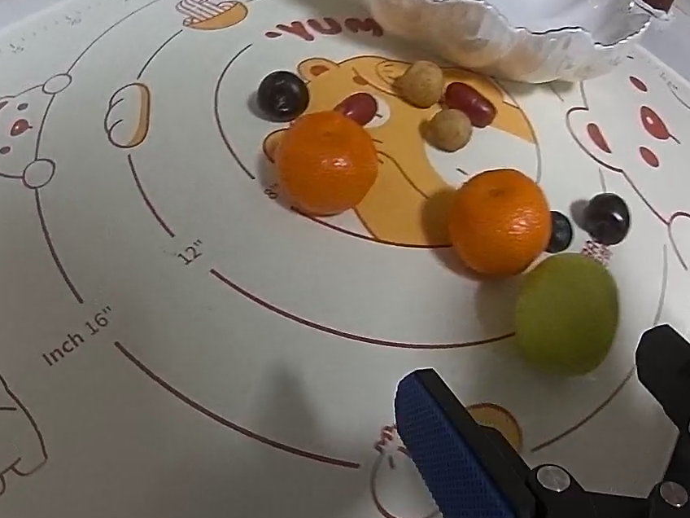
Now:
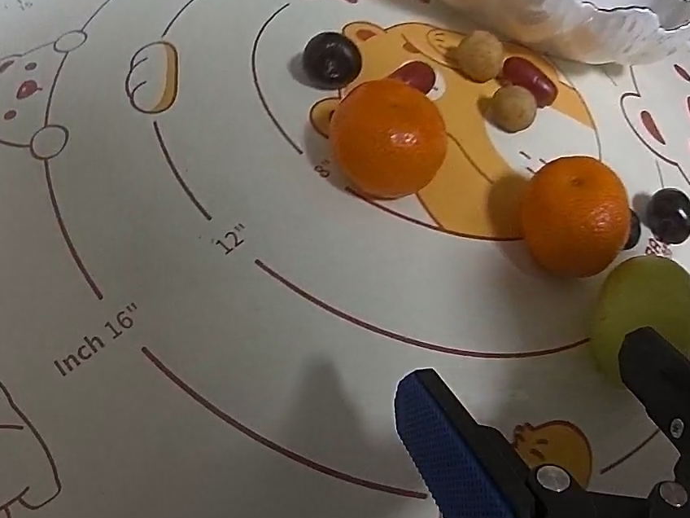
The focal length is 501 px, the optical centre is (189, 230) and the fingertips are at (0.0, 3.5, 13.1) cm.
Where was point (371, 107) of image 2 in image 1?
[307, 136]
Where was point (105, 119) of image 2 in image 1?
[86, 152]
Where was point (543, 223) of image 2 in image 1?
[465, 230]
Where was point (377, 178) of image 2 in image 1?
[315, 198]
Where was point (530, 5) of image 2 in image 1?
[466, 34]
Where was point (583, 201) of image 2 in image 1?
[500, 208]
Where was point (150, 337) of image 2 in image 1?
[122, 333]
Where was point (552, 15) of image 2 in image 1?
[489, 42]
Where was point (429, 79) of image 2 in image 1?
[371, 108]
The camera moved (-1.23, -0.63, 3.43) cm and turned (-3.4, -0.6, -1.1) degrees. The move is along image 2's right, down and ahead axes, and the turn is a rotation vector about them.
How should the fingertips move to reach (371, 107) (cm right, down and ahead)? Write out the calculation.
Match in image 1: (307, 136)
Lens distortion: too large to triangulate
Estimated depth ≈ 16.7 cm
Right of the camera ≈ 6.5 cm
Down from the camera ≈ -4.4 cm
Offset = (right, down, depth) - fingertips = (6.5, -4.4, 16.7) - (0.0, 3.5, 13.1) = (6.5, -7.9, 3.6) cm
Would closing now pinch that exact spot? no
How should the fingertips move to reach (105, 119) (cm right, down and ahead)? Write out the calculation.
Match in image 1: (86, 152)
Lens distortion: too large to triangulate
Estimated depth ≈ 22.0 cm
Right of the camera ≈ -3.8 cm
Down from the camera ≈ -5.0 cm
Offset = (right, down, depth) - fingertips = (-3.8, -5.0, 22.0) - (0.0, 3.5, 13.1) = (-3.8, -8.5, 8.9) cm
Would closing now pinch that exact spot? no
